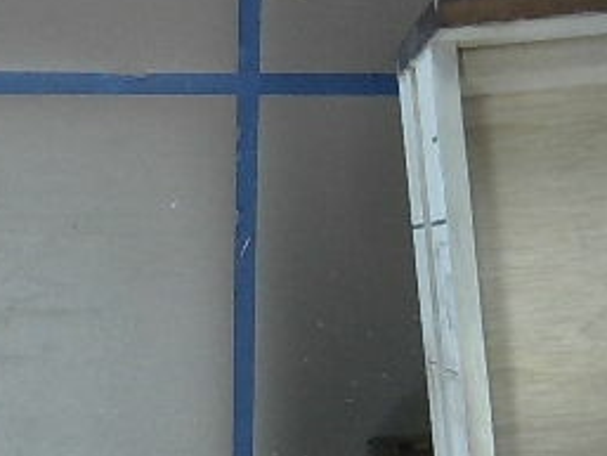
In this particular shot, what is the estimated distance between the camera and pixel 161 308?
0.508 m

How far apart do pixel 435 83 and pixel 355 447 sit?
0.736 feet

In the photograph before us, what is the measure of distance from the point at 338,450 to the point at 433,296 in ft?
0.530

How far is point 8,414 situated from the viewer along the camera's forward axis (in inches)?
20.00

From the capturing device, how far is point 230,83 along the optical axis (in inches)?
19.63

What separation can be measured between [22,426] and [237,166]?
0.159 meters

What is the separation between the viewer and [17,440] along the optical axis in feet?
1.672

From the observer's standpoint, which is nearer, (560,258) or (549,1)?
(549,1)

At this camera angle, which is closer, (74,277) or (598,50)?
(598,50)

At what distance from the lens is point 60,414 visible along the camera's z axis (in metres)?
0.510

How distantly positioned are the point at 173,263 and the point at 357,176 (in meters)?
0.093

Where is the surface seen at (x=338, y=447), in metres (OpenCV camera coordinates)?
(0.017, 0.104, 0.521)

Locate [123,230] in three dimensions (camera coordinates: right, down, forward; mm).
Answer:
(-82, 1, 502)

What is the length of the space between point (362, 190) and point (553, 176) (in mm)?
121

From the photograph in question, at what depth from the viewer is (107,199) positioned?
50.0 cm

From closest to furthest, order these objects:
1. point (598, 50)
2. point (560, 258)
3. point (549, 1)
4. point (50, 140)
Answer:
point (549, 1) < point (598, 50) < point (560, 258) < point (50, 140)

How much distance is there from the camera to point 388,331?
0.516 meters

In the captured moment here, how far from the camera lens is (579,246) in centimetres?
40.3

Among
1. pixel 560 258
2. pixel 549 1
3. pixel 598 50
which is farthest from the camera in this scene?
pixel 560 258

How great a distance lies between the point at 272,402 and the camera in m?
0.516

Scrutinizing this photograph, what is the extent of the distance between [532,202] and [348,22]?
0.141m

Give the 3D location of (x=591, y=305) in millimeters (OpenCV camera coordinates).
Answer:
(102, 28, 402)

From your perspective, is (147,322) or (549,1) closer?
(549,1)
